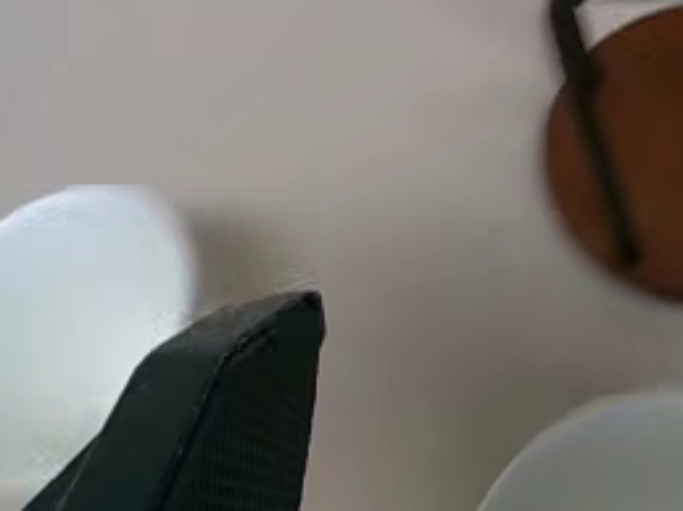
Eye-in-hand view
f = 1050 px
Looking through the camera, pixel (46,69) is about 389mm away.
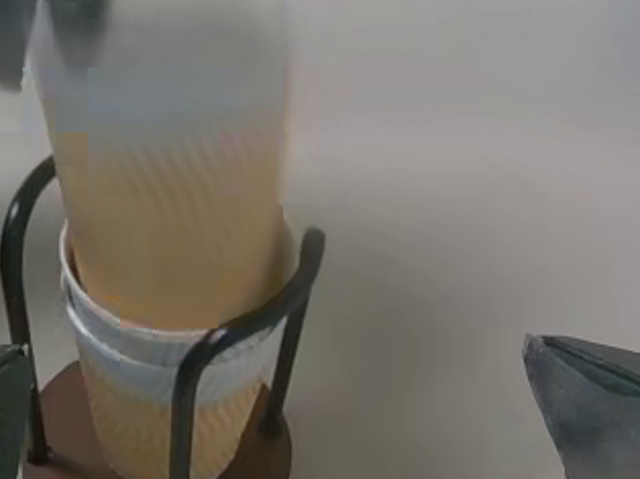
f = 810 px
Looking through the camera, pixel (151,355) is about 203mm away.
